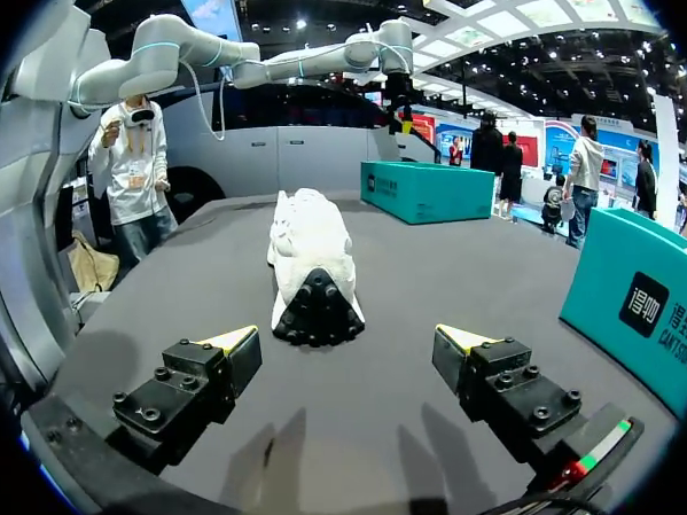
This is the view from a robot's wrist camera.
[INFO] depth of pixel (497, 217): 65.5 centimetres.
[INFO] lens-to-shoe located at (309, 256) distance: 19.5 centimetres.
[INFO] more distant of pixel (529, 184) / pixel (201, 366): Pixel (529, 184).
